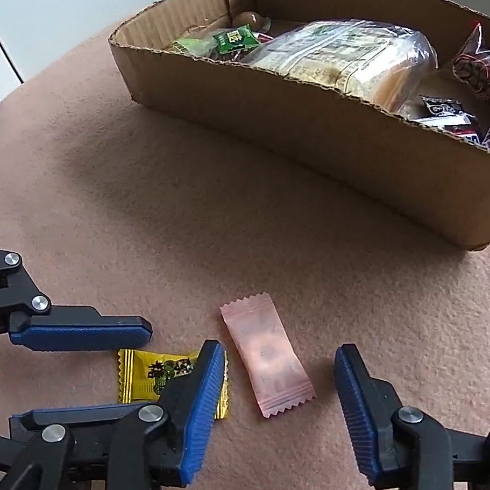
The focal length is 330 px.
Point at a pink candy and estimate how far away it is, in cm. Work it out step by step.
Location: (267, 357)
Edge pixels: (243, 362), (290, 343)
Apparent size = √((290 - 243)² + (362 - 343)²) = 51 px
Actual size ≈ 2.0 cm
Distance = focal length × actual size / apparent size = 330 × 2.0 / 51 = 12.9 cm
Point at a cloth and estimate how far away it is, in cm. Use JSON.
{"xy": [434, 331], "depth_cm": 12.9}
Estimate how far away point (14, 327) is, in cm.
9.6
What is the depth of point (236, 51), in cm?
16.7
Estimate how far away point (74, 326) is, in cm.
10.9
